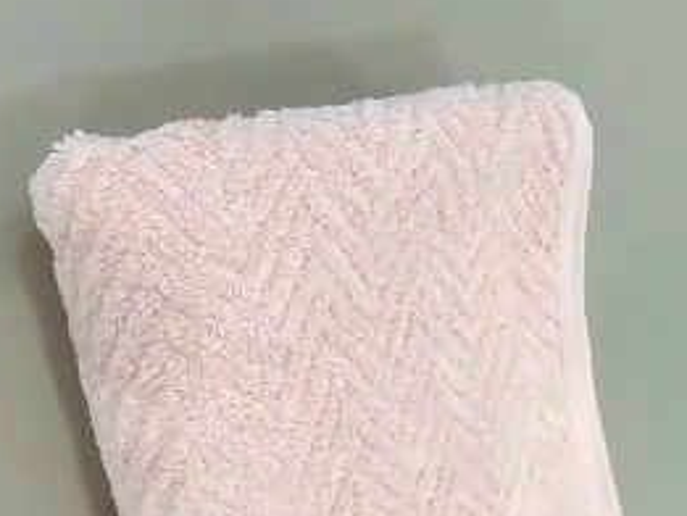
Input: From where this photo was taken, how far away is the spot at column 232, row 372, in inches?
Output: 9.3 in
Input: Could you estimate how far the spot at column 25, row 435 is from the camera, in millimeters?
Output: 260 mm
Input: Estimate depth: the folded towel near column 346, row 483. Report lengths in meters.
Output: 0.260 m
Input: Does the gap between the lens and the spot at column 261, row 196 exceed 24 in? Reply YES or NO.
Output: NO
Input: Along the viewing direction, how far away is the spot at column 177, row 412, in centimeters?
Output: 23.2 cm
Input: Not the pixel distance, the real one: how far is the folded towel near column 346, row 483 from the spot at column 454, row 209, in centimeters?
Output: 9.2 cm
